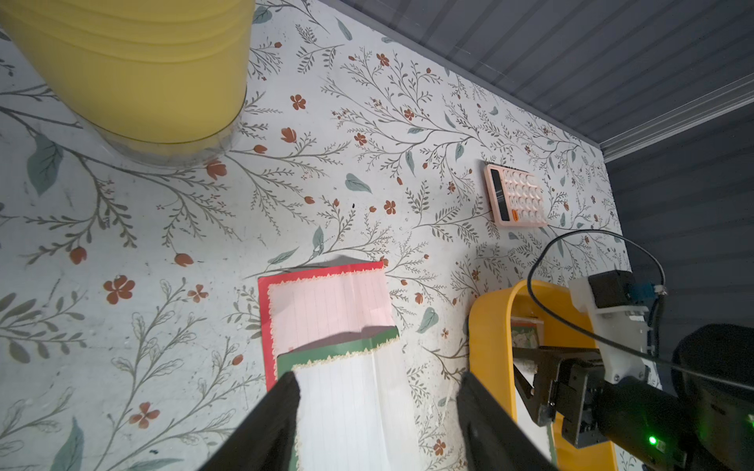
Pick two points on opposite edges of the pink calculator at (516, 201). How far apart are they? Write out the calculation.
Physical span ≈ 8.5 cm
Edges: (511, 168), (520, 226)
Span in the image = sqrt((520 - 511)^2 + (226 - 168)^2) = 59 px
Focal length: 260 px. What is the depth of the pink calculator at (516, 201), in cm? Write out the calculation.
Distance from the camera = focal length * physical span / span in the image = 260 * 8.5 / 59 = 37.5 cm
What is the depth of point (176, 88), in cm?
13.4
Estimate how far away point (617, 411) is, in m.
0.220
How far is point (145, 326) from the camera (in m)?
0.179
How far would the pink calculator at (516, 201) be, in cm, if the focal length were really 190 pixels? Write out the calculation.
Distance from the camera = focal length * physical span / span in the image = 190 * 8.5 / 59 = 27.4 cm
